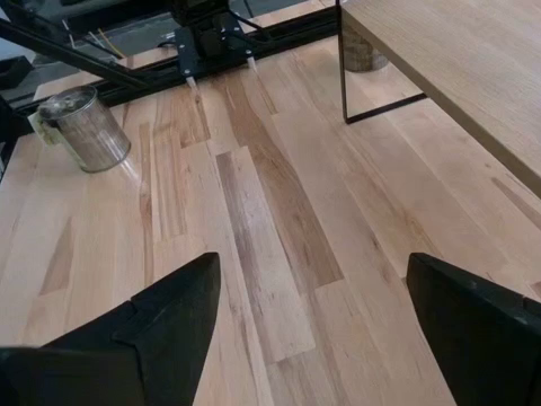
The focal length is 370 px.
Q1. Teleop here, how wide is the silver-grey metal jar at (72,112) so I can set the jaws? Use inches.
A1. 2.8 in

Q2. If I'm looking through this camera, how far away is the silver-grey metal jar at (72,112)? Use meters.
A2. 0.465 m

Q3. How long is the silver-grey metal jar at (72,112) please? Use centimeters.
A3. 11.5 cm

